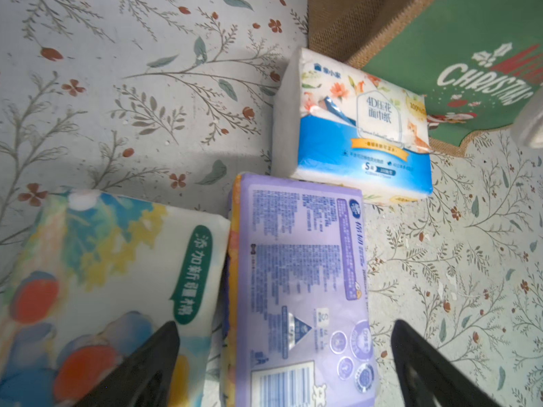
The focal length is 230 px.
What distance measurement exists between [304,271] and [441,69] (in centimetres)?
18.6

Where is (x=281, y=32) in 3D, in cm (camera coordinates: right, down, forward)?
(1.2, -17.6, 25.0)

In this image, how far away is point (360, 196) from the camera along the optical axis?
0.565ft

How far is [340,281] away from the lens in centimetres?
14.6

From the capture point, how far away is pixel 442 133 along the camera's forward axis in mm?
302

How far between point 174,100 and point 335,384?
22.3 cm

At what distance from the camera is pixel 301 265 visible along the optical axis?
141 millimetres

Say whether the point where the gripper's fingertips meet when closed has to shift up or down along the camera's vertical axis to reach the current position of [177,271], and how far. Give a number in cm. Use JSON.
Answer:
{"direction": "up", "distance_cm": 1.8}

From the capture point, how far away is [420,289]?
0.811 ft

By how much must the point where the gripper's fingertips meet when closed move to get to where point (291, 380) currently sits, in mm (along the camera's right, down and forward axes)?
(6, 40, 29)

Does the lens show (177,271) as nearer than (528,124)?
Yes

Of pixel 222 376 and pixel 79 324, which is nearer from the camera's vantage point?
pixel 79 324

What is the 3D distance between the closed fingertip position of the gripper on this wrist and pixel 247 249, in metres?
0.05

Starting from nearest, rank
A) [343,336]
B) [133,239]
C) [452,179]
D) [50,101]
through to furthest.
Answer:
1. [133,239]
2. [343,336]
3. [50,101]
4. [452,179]

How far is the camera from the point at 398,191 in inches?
7.15

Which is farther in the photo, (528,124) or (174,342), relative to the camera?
(528,124)

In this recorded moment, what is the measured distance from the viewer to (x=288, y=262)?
5.45 inches

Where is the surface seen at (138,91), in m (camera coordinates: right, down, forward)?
(-0.104, -0.083, 0.186)

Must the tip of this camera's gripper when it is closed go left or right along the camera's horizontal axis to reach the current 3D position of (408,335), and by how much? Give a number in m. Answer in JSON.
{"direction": "right", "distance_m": 0.044}

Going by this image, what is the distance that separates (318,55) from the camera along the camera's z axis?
0.552 ft

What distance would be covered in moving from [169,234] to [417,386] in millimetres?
122

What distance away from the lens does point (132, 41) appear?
192mm

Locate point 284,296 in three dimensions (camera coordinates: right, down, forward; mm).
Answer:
(8, 51, 133)

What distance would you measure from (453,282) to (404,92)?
223mm

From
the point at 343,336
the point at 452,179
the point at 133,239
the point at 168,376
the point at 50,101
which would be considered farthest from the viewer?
the point at 452,179

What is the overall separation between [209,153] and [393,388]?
0.872 ft

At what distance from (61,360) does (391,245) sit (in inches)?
10.36
